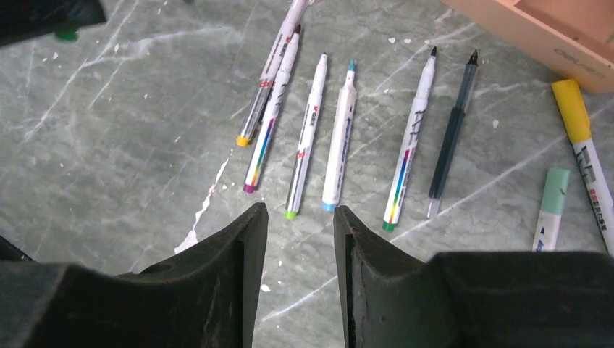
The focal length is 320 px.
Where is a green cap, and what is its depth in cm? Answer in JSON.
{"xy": [389, 226], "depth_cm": 23.8}
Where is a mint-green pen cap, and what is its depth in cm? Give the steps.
Location: (557, 177)
Opposite edges: (550, 212), (559, 168)
Size in the image = √((559 − 550)² + (212 − 168)²) = 45 px
Physical size ≈ 3.0 cm
Distance from the camera = focal length × physical size / size in the image = 320 × 3.0 / 45 = 21.3 cm
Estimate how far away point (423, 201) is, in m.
0.24
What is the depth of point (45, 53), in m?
0.29
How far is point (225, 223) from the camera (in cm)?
27.7
